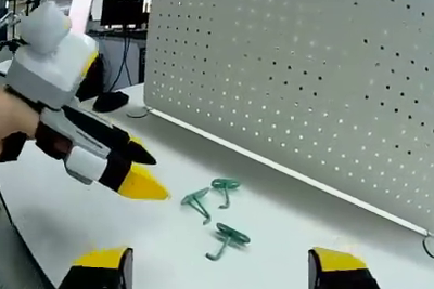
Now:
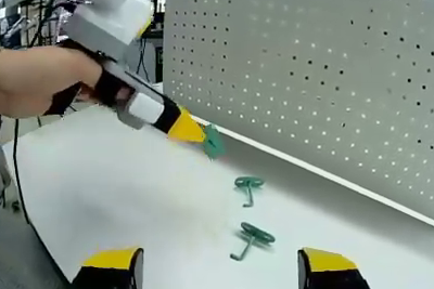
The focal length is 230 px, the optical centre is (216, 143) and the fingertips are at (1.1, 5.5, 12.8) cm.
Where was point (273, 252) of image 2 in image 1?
[249, 253]
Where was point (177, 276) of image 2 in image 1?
[155, 275]
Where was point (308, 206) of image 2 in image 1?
[282, 207]
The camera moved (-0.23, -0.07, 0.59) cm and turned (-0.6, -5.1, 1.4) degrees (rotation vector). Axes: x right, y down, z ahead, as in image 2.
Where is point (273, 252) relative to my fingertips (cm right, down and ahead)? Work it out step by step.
Same point in image 1: (249, 253)
Lens distortion: too large to triangulate
Depth by eye ≈ 23.7 cm
Right of the camera ≈ 6.7 cm
Down from the camera ≈ 12.6 cm
From the fingertips = (right, down, depth) - fingertips = (6.7, 12.6, 23.7) - (1.1, 5.5, 12.8) = (5.6, 7.1, 10.9) cm
Is that point where the fingertips would close? no
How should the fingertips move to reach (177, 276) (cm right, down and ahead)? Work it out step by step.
Same point in image 1: (155, 275)
Lens distortion: too large to triangulate
Depth by eye ≈ 20.5 cm
Right of the camera ≈ -4.0 cm
Down from the camera ≈ 13.7 cm
From the fingertips = (right, down, depth) - fingertips = (-4.0, 13.7, 20.5) - (1.1, 5.5, 12.8) = (-5.1, 8.2, 7.7) cm
Is that point where the fingertips would close? no
